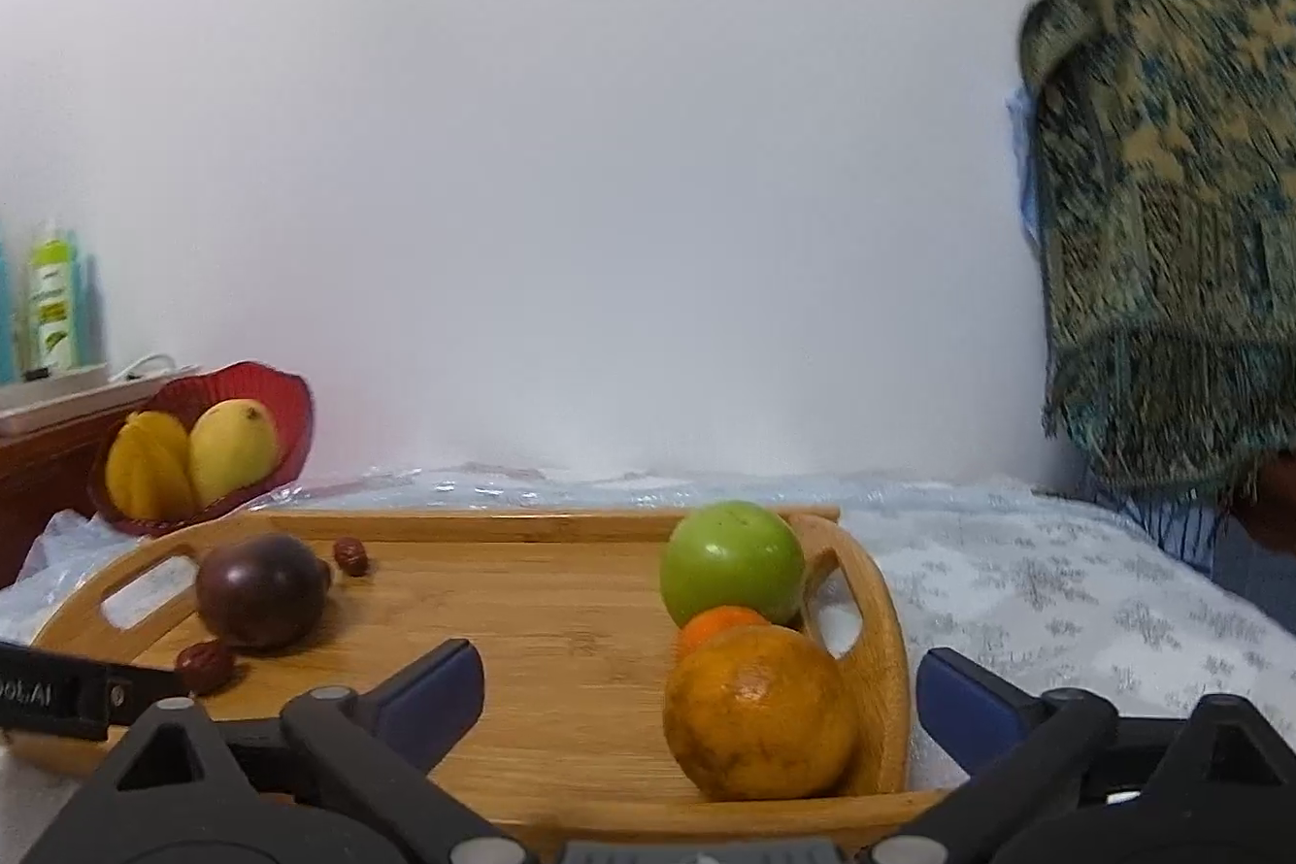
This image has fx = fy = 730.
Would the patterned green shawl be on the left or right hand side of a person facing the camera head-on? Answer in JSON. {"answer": "left"}
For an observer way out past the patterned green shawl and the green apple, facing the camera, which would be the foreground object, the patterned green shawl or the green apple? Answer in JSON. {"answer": "the patterned green shawl"}
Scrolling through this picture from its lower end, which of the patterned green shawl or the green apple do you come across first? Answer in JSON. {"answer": "the green apple"}
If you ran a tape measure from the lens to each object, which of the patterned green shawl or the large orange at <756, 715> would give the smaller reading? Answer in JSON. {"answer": "the large orange"}
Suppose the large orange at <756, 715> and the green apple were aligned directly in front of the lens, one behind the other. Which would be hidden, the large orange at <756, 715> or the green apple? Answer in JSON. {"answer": "the green apple"}
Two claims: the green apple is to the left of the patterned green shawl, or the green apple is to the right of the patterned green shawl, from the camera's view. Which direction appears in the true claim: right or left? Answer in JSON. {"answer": "left"}
